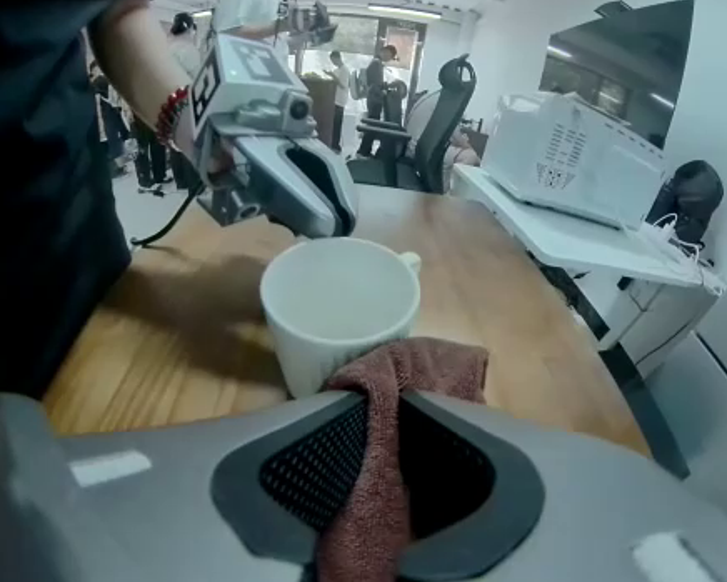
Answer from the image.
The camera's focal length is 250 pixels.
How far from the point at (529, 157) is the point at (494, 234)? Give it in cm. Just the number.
21.7

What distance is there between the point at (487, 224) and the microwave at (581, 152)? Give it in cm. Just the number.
27.9

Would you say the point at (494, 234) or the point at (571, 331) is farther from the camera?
point at (494, 234)

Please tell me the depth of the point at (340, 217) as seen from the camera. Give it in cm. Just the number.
18.2

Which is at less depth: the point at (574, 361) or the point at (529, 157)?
point at (574, 361)

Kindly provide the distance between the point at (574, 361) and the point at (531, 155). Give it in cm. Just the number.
44.5

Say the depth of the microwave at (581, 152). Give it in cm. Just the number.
37.8

